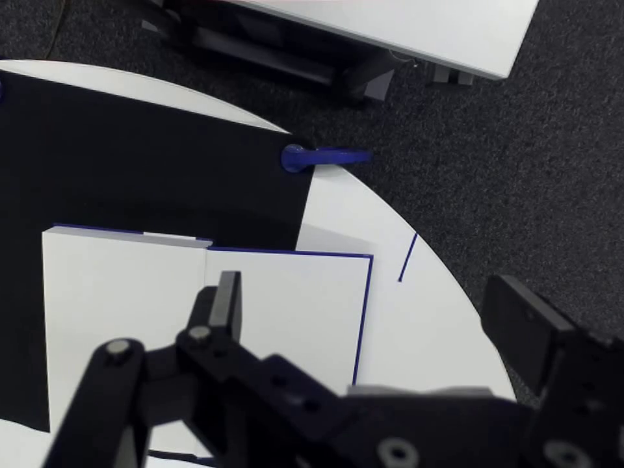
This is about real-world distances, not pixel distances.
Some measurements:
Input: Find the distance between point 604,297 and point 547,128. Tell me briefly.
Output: Straight-line distance, point 604,297 to point 547,128: 0.508 meters.
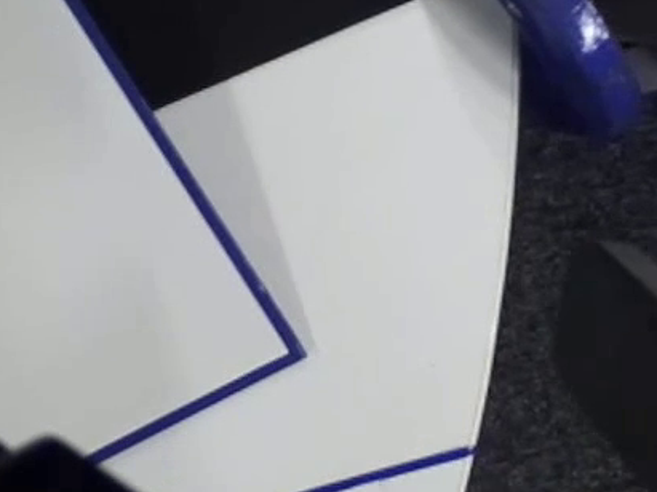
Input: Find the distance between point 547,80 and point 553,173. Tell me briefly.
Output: Straight-line distance, point 547,80 to point 553,173: 0.750 meters.
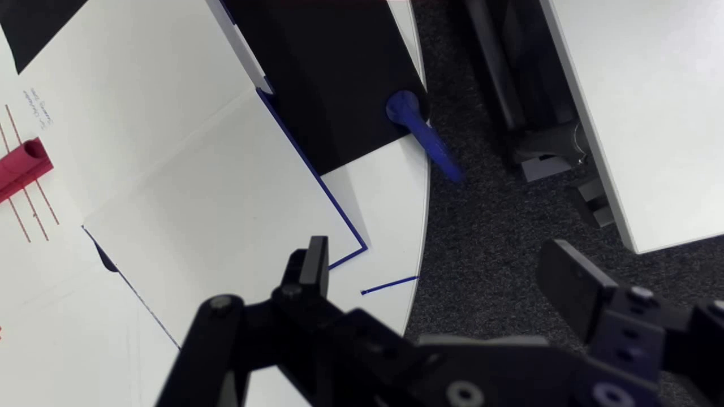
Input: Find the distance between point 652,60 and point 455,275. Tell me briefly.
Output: Straight-line distance, point 652,60 to point 455,275: 0.869 meters.
